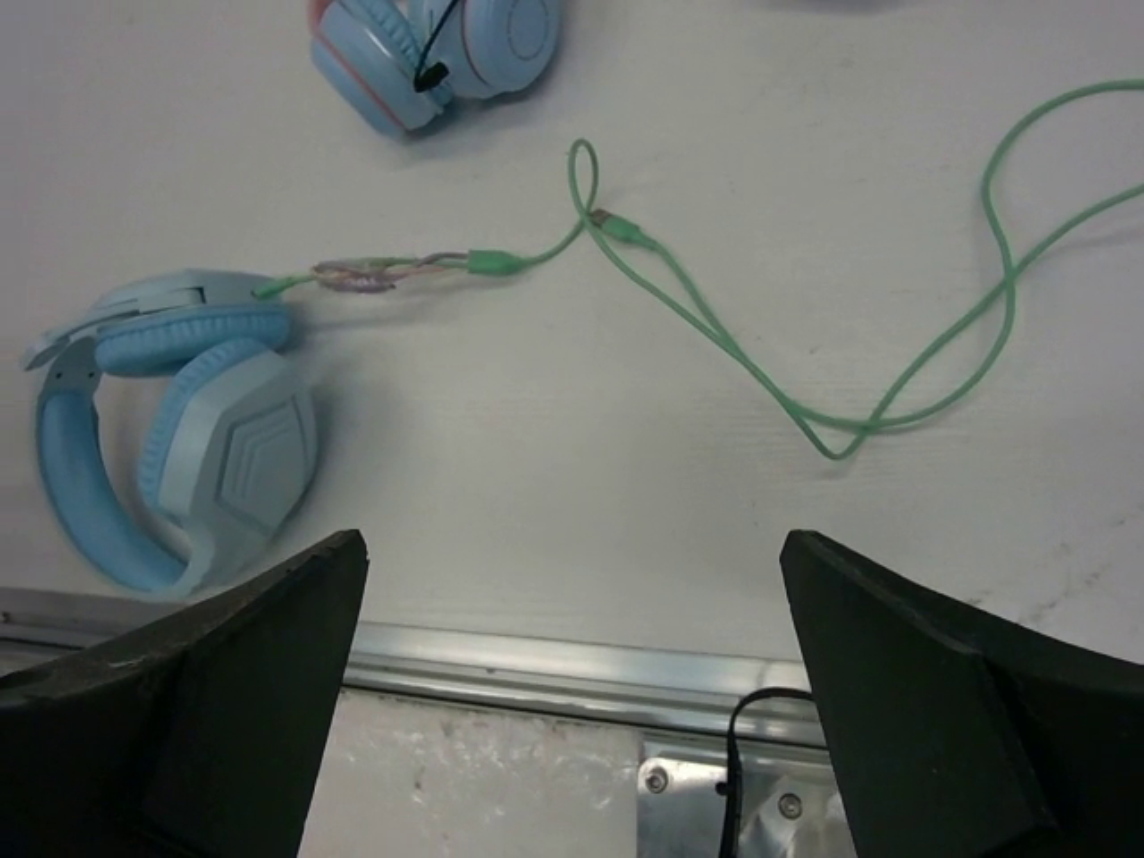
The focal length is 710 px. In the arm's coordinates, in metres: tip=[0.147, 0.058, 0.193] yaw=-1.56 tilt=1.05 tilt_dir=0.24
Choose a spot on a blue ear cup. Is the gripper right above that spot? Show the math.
Blue ear cup: pixel (363, 49)
Going straight down, the gripper lands at: (731, 547)
Offset right in the picture ~ -0.170 m
Offset up in the picture ~ 0.262 m
Picture right, in the arm's axes = (cos(yaw), sin(yaw)) = (cos(-1.56), sin(-1.56)) = (0.011, -1.000)
Picture up, in the arm's axes = (-sin(yaw), cos(yaw)) = (1.000, 0.011)
Move = offset right * picture right + offset up * picture up = -0.170 * (0.011, -1.000) + 0.262 * (1.000, 0.011) = (0.260, 0.173) m
Goal = tip + move = (0.147, 0.058) + (0.260, 0.173) = (0.407, 0.231) m
Distance to move = sqrt(0.260**2 + 0.173**2) = 0.312 m
Lined up (within 0.02 m)? 0.312 >= 0.02, so no
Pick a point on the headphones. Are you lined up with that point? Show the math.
Headphones: pixel (227, 460)
Going straight down, the gripper lands at: (731, 547)
Offset right in the picture ~ -0.239 m
Offset up in the picture ~ 0.045 m
Picture right, in the arm's axes = (cos(yaw), sin(yaw)) = (cos(-1.56), sin(-1.56)) = (0.011, -1.000)
Picture up, in the arm's axes = (-sin(yaw), cos(yaw)) = (1.000, 0.011)
Move = offset right * picture right + offset up * picture up = -0.239 * (0.011, -1.000) + 0.045 * (1.000, 0.011) = (0.042, 0.239) m
Goal = tip + move = (0.147, 0.058) + (0.042, 0.239) = (0.189, 0.297) m
Distance to move = sqrt(0.042**2 + 0.239**2) = 0.243 m
Lined up (within 0.02 m)? 0.243 >= 0.02, so no
